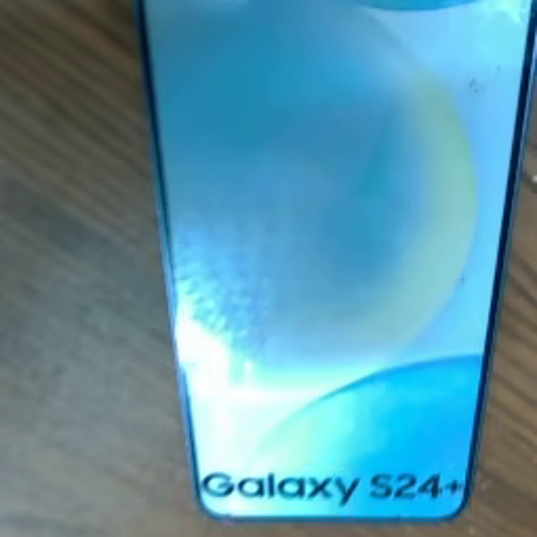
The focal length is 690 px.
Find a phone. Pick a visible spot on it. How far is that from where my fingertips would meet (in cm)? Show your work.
Where the fingertips would meet: at (262, 512), depth ~ 9.5 cm
Phone: at (340, 7), depth ~ 12.7 cm
Forward = object depth - fingertip depth = 12.7 - 9.5 = 3.2 cm
Right of the fingertips ~ 1.4 cm
Down from the fingertips ~ -8.3 cm
Straight-line distance = sqrt(forward**2 + right**2 + down**2) = sqrt(3.2**2 + 1.4**2 + (-8.3)**2) = 9.0 cm
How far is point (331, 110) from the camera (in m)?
0.136
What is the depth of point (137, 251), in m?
0.163
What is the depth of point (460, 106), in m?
0.135
